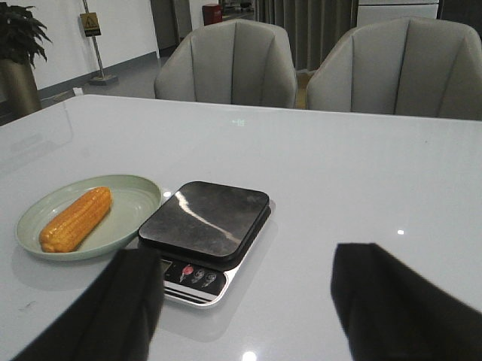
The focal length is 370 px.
If you covered the half of the photo that doesn't show the plate at (136,195), which half would stay visible, right or left? Left.
Suppose the right side of the image were blacked out. Would the corn be hidden? No.
